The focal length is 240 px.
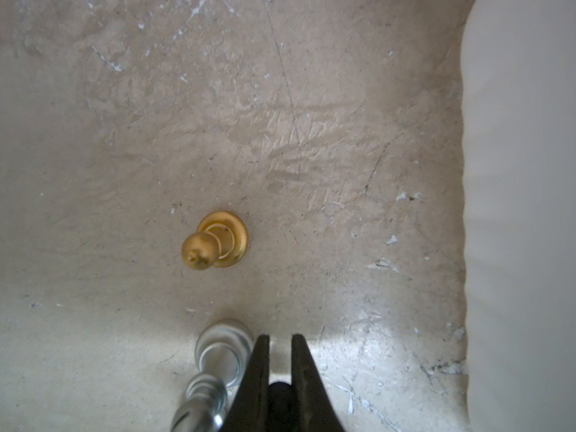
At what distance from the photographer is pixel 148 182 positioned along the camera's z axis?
12.2 cm

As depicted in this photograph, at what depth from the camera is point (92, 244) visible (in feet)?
0.410

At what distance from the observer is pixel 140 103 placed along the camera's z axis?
120 millimetres

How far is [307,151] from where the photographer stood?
11.8 cm

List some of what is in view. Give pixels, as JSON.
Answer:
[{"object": "box wall", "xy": [523, 224]}, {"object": "gold pawn", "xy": [214, 239]}]

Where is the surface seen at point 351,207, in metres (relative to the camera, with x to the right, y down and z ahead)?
(0.031, -0.004, 0.119)

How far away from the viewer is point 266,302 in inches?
4.87

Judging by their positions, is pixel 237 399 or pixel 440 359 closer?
pixel 237 399

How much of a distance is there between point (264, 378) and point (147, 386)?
0.315 ft

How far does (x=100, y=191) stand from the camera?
0.123 metres

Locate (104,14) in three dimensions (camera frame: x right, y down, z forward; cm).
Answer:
(-9.2, -9.5, 11.8)

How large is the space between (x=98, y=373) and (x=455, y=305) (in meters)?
0.188

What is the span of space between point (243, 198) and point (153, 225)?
0.160ft

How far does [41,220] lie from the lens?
0.410 feet

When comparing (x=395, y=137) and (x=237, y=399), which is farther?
(x=395, y=137)

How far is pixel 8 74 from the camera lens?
12.1 cm

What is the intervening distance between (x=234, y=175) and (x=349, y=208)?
59mm
